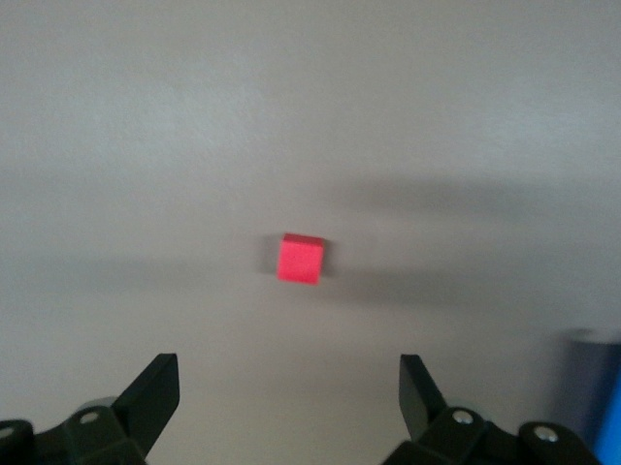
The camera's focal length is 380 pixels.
Operator: How far forward must the end effector still travel before its fingertips draw level with the red cube near (300, 259)?
Robot: 147 mm
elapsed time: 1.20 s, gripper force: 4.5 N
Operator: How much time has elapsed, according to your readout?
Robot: 1.20 s
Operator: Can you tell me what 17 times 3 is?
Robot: 51
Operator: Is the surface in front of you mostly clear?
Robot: Yes, mostly clear.
Operator: Up or down, in the image from the gripper's camera, to point the fingers at the red cube near (300, 259)?
Robot: Up
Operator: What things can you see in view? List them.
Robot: Red cube, black gripper fingers, grey surface, part of a blue object
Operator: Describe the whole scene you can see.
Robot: A small red cube sits on a plain, pale grey surface with soft shadows around it. Two black gripper fingers with screws reach in from the bottom of the view. Part of a blurry blue object shows at the lower right edge.
